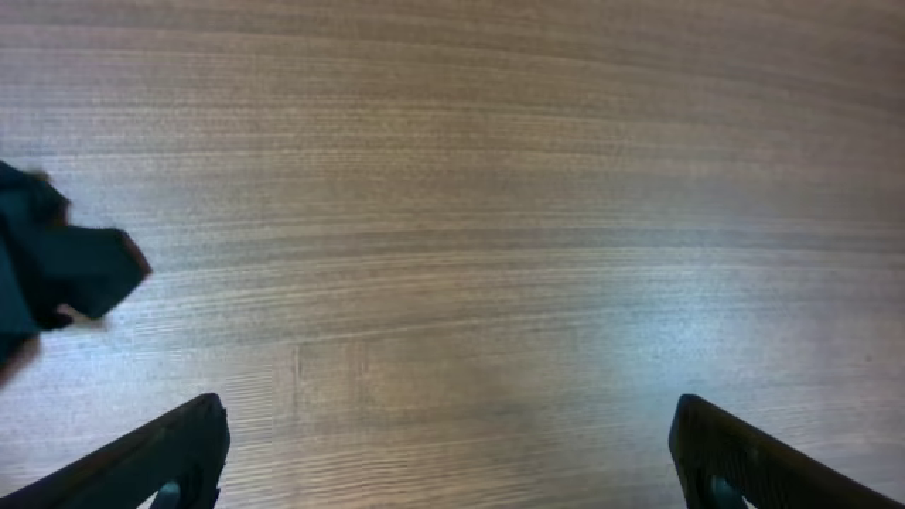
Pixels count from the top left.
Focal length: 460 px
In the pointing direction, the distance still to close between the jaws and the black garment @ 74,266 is 5 in.
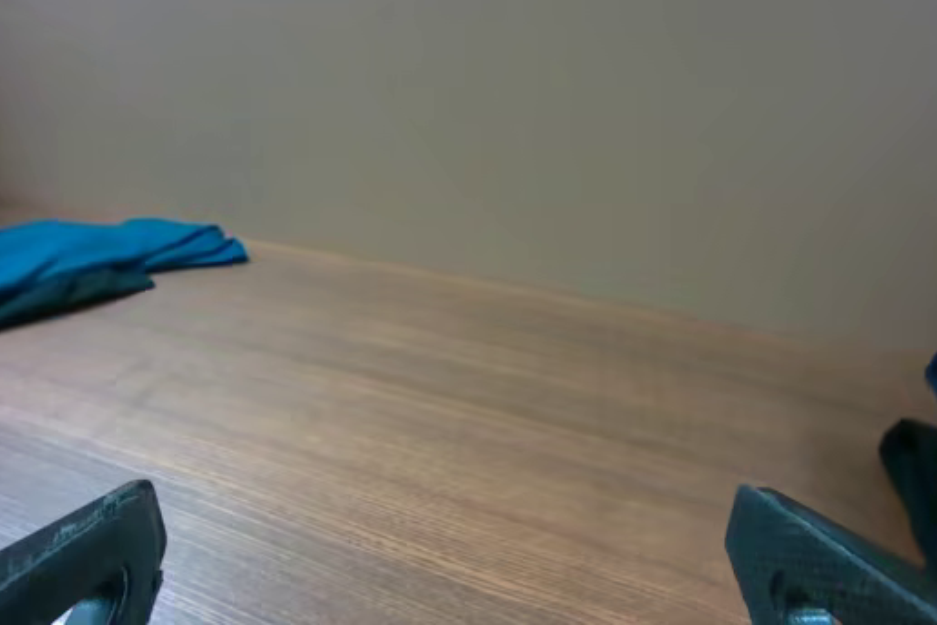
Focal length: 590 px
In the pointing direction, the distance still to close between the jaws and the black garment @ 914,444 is 9 in.
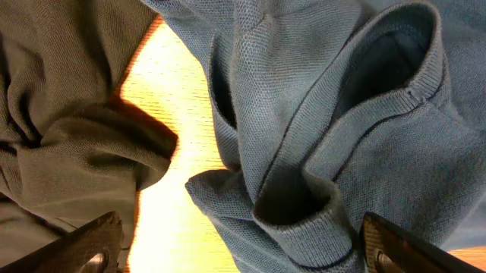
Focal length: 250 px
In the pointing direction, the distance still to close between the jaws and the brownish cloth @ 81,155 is 2 in.
